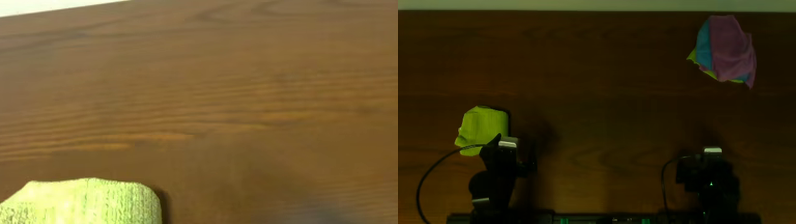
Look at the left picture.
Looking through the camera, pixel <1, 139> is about 0.382 meters away.
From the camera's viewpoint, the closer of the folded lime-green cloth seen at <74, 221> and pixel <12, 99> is the folded lime-green cloth seen at <74, 221>.
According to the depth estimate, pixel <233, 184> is 0.277 meters from the camera.
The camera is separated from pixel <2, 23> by 0.620 meters.
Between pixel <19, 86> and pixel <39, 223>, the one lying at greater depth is pixel <19, 86>.
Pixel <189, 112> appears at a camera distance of 0.357 meters.
